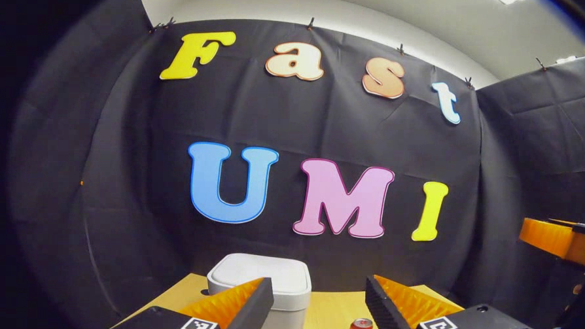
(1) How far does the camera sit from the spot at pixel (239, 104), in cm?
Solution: Approximately 73.5 cm.
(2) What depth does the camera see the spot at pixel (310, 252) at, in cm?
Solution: Approximately 72.9 cm.
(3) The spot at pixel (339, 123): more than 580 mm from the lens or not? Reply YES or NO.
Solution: YES.
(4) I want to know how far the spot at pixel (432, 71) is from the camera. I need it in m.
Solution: Approximately 0.806 m.
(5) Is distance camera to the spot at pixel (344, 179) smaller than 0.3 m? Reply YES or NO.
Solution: NO.
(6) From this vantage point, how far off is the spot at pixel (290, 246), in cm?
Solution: Approximately 72.7 cm.
